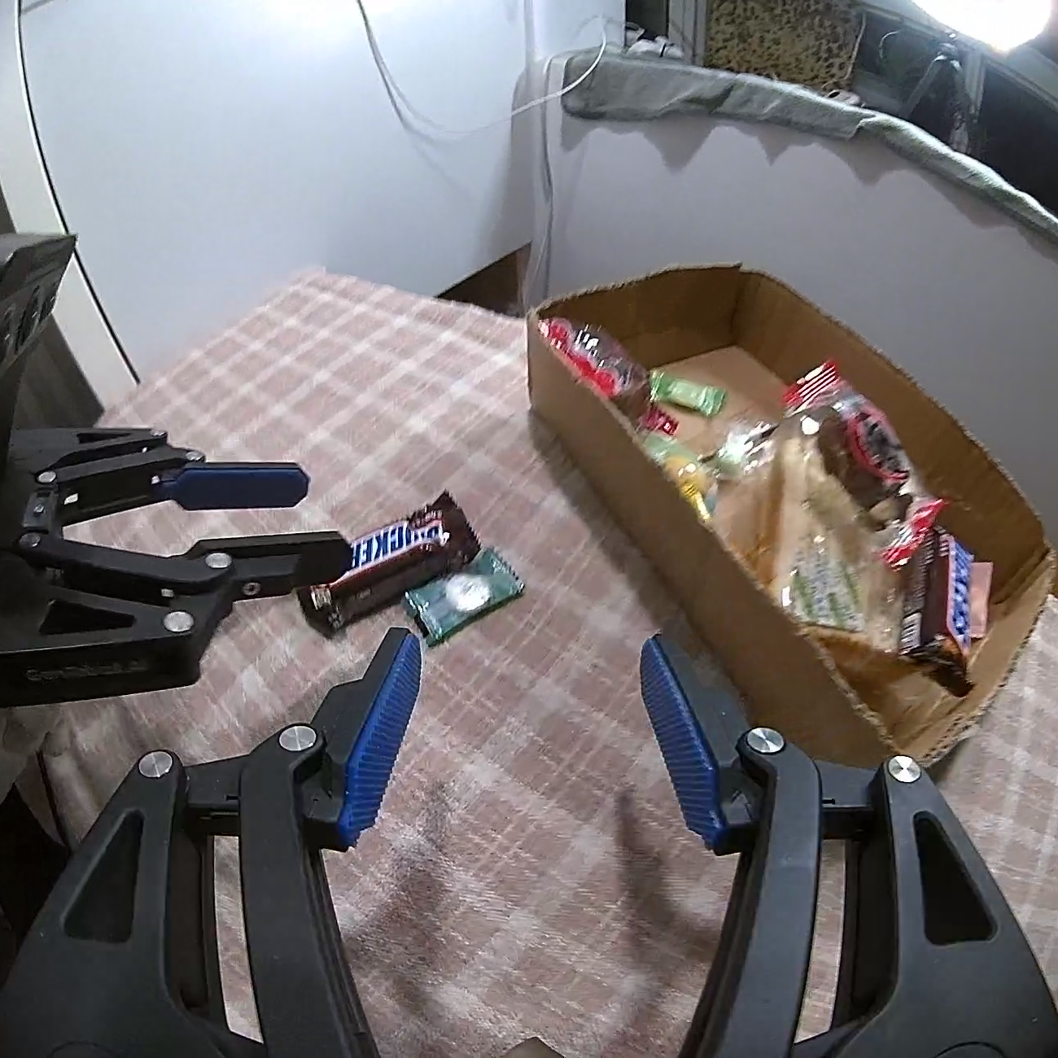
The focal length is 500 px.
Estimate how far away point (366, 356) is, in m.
0.325
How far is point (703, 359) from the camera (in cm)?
30.3
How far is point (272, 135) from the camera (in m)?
0.322
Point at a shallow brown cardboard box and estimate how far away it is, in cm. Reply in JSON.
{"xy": [736, 328], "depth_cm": 30.4}
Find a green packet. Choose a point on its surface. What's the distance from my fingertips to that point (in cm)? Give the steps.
Where the fingertips would meet: pixel (529, 653), depth ≈ 12.9 cm
Green packet: pixel (448, 604), depth ≈ 20.5 cm
Ahead = object depth - fingertip depth = 20.5 - 12.9 = 7.6 cm
Right of the fingertips ≈ -3.3 cm
Down from the fingertips ≈ 0.1 cm
Total distance = sqrt(ahead^2 + right^2 + down^2) = sqrt(7.6^2 + (-3.3)^2 + 0.1^2) = 8.3 cm
